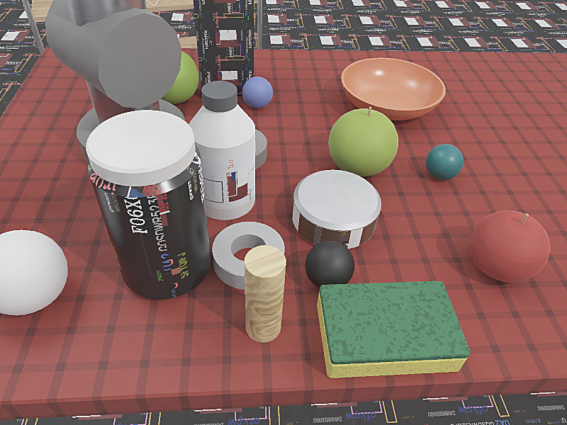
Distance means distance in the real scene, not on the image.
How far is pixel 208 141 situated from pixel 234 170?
1.49 inches

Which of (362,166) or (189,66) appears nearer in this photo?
(362,166)

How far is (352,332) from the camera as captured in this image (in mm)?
347

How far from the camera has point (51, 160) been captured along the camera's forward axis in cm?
51.6

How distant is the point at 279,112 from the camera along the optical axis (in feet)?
1.985

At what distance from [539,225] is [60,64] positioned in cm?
64.7

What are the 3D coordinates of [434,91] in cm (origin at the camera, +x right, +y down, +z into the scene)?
(20.2, -16.2, 61.8)

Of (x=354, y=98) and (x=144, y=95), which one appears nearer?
(x=144, y=95)

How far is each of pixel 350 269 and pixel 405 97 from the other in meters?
0.347

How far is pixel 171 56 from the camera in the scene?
450 millimetres

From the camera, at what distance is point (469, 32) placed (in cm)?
256.5

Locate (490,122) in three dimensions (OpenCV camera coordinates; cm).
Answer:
(27.4, -11.9, 61.2)

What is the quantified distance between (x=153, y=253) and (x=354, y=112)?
0.265m

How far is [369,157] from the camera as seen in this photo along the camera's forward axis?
476 millimetres

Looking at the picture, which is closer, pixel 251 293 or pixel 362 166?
pixel 251 293

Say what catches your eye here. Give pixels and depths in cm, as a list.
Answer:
- jar (152, 200): 30.8 cm
- ball (444, 161): 49.5 cm
- can (336, 208): 43.1 cm

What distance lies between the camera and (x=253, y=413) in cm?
103.5

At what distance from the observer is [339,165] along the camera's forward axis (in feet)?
1.642
